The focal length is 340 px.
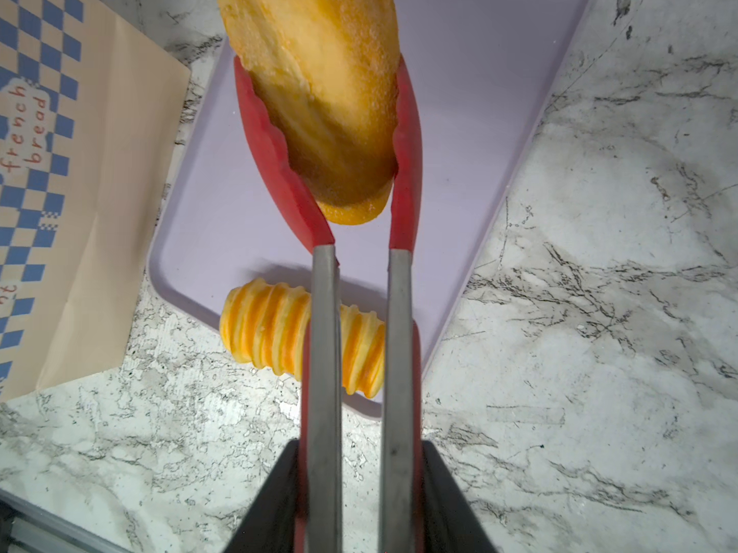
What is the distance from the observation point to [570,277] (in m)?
0.27

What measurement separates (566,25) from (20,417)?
62.4 centimetres

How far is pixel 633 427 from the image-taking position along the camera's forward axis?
26.7 centimetres

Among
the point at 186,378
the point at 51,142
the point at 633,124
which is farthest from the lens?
the point at 186,378

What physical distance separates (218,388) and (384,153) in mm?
289

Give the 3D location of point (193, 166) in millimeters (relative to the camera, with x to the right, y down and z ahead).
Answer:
(-164, -97, 313)

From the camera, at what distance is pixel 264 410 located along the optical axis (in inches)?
12.44

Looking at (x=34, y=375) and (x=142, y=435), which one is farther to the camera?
(x=142, y=435)

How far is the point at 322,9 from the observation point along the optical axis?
9.5 centimetres

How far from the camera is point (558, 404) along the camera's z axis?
0.28 meters

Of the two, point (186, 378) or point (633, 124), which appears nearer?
point (633, 124)

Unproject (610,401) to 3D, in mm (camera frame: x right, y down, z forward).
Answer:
(184, 89, 269)

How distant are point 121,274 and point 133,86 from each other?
14.8cm

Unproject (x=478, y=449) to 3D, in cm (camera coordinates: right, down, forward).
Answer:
(8.9, 13.2, 28.7)

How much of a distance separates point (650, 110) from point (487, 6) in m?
0.14

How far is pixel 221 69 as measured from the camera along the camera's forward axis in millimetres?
301

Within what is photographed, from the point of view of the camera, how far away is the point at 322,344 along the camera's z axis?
0.270ft

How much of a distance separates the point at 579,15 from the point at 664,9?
0.06 meters

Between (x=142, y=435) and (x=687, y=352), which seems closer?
(x=687, y=352)

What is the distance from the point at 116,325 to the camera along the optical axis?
12.48 inches

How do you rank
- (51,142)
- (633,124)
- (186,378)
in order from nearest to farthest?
(51,142) < (633,124) < (186,378)

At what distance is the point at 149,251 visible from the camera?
313 millimetres

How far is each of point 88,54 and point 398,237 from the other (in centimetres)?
26.5
